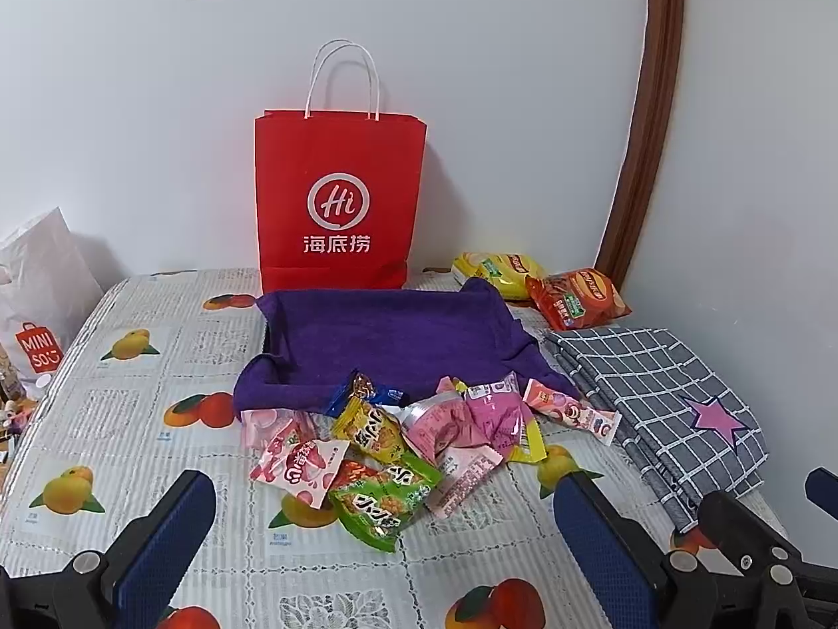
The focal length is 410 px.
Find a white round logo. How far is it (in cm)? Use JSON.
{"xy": [339, 206], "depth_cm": 53.5}
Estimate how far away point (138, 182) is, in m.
0.548
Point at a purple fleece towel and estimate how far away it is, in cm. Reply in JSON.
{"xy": [405, 338], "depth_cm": 54.5}
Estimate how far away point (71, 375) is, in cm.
41.6
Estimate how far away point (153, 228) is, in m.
0.604
